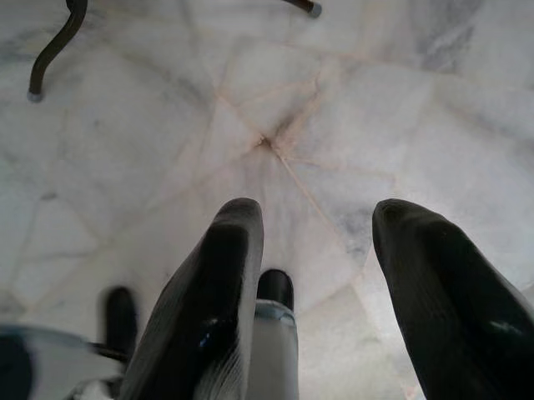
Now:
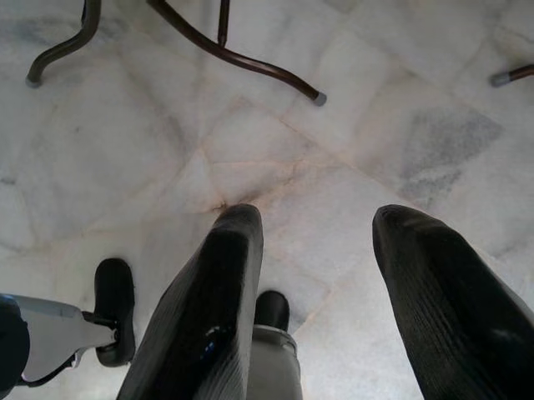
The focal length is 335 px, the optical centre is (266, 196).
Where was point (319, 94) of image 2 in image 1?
[313, 5]
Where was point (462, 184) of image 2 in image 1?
[478, 38]
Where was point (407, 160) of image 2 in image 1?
[418, 36]
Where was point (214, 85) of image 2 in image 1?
[209, 35]
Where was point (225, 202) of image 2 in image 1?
[264, 137]
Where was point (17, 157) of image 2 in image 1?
[48, 171]
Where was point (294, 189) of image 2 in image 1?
[324, 100]
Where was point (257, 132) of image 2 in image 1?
[268, 63]
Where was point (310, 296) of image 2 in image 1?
[378, 190]
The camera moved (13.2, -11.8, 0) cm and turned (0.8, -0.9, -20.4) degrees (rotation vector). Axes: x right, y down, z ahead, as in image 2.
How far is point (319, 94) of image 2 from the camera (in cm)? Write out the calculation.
Same point in image 1: (313, 5)
Lens distortion: small
With the camera's turn undone = (313, 5) rotated by (-0.8, 0.9, 20.4) degrees = (381, 39)
Parallax in x = 381 - 319 = 62 px
Pixels from centre = 381 - 266 = 115 px
Depth = (focal length · move right - pixels from centre · move ahead) / parallax = (335 · 13.2 - 115 · 0) / 62 = (4422 - 0) / 62 = 4422 / 62 = 71.3 cm
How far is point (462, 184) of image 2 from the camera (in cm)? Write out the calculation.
Same point in image 1: (478, 38)
Lens distortion: small
With the camera's turn undone = (478, 38) rotated by (-0.8, 0.9, 20.4) degrees = (526, 127)
Parallax in x = 526 - 462 = 64 px
Pixels from centre = 526 - 266 = 260 px
Depth = (focal length · move right - pixels from centre · move ahead) / parallax = (335 · 13.2 - 260 · 0) / 64 = (4422 - 0) / 64 = 4422 / 64 = 69.1 cm
